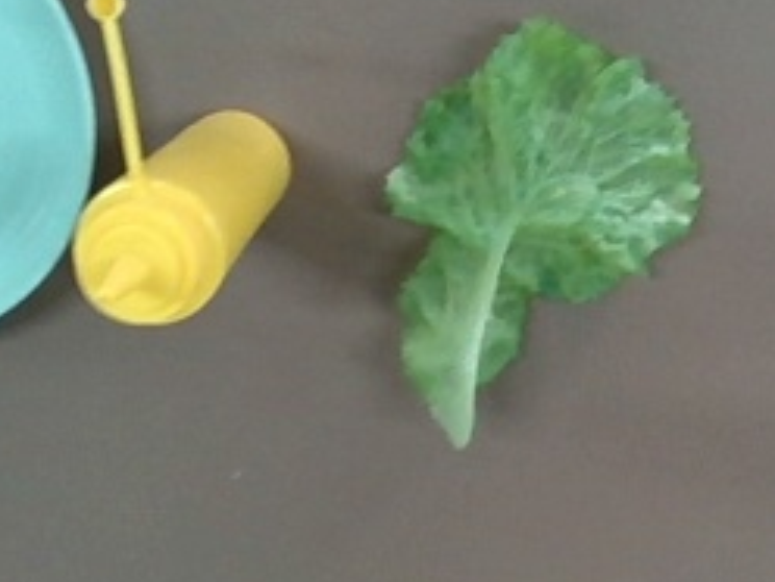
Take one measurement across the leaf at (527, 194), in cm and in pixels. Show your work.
Real size ≈ 13.8 cm
Opposite edges: (404, 313), (648, 80)
Size in pixels = √((648 − 404)² + (313 − 80)²) = 337 px
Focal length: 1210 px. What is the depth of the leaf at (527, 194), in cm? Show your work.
Depth = focal length × real size ÷ size in pixels = 1210 × 13.8 ÷ 337 = 49.5 cm
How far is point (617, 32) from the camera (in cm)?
49.1
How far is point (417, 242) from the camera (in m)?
0.520
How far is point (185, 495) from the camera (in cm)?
55.7
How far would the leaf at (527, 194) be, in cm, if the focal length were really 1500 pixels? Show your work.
Depth = focal length × real size ÷ size in pixels = 1500 × 13.8 ÷ 337 = 61.4 cm
